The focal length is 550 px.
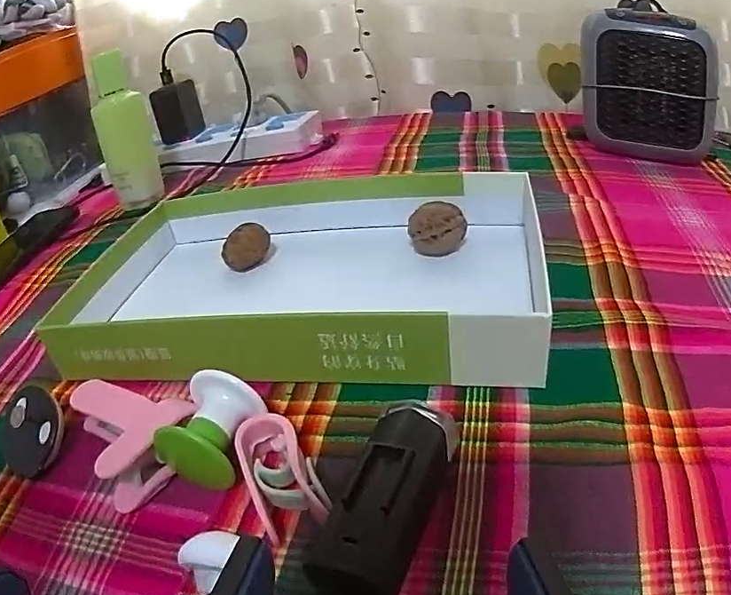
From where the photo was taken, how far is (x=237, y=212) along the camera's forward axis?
352 millimetres

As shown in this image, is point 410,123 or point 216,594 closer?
point 216,594

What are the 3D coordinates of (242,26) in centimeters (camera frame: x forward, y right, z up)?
(62.8, -15.5, 35.4)

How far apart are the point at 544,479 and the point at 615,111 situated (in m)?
0.360

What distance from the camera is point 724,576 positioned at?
0.401 ft

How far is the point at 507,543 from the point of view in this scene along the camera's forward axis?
0.493 ft

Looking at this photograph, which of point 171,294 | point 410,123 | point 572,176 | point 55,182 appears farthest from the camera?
point 55,182

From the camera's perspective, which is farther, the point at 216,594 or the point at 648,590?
the point at 648,590

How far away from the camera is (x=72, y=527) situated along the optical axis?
6.99 inches

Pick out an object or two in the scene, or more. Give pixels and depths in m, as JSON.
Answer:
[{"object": "black holder", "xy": [381, 502], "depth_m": 0.149}]

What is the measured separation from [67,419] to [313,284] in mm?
146

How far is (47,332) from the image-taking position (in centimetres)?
23.9

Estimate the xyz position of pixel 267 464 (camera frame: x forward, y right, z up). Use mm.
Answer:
(176, -33, -55)

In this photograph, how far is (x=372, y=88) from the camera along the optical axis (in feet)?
2.054

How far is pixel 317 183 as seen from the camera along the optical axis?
33.2 cm

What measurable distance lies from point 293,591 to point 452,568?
49 mm

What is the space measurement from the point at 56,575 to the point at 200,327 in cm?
11.5

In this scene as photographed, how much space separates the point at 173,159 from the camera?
55.2cm
